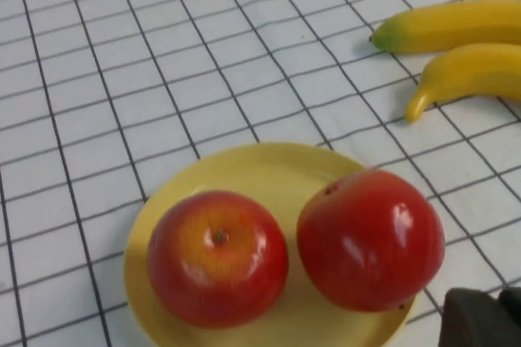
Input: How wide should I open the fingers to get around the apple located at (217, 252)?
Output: about 76 millimetres
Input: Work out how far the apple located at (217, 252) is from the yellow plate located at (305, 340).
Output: about 88 millimetres
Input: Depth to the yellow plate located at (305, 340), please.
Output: about 343 millimetres
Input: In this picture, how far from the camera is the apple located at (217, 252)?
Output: about 296 millimetres
